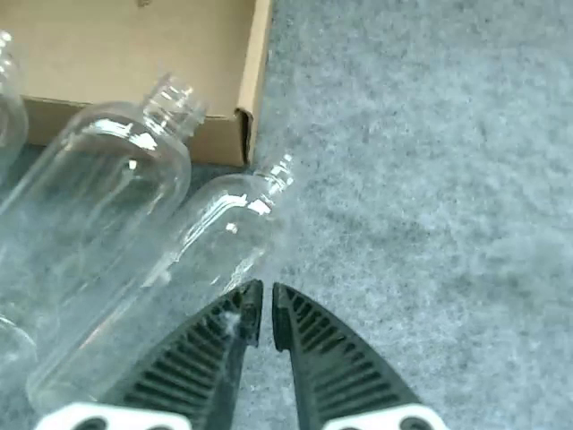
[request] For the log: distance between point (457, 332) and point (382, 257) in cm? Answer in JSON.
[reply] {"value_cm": 4.1}
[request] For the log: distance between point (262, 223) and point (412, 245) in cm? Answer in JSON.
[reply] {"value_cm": 6.4}
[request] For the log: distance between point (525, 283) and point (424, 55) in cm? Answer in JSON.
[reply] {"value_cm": 12.4}
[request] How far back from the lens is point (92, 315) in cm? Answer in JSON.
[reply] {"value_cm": 15.2}
